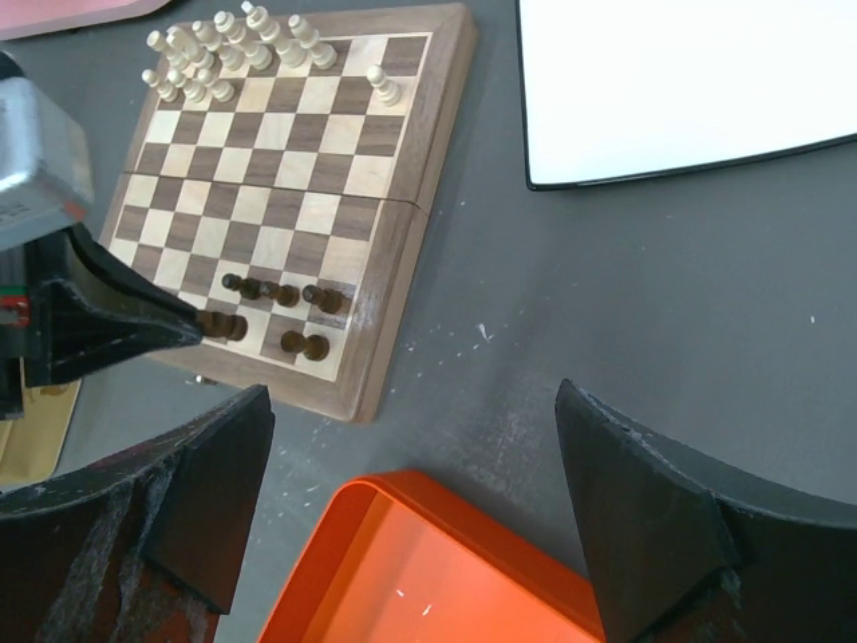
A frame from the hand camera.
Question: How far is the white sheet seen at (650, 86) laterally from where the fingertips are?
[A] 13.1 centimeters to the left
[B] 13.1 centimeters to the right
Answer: [B]

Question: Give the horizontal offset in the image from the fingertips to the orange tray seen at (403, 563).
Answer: 1.1 centimeters to the left.

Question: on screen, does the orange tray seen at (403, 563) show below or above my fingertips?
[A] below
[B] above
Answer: [A]

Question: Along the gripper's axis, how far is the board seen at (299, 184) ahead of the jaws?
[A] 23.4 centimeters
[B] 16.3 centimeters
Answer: [A]

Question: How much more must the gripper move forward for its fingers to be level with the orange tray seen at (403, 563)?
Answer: 1.2 centimeters.

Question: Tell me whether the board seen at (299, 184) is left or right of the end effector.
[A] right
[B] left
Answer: [B]

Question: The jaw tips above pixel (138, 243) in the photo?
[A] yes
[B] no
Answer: [B]

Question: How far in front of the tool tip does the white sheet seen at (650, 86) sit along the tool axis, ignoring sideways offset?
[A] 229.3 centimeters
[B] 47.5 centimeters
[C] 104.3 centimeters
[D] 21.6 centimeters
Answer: [D]

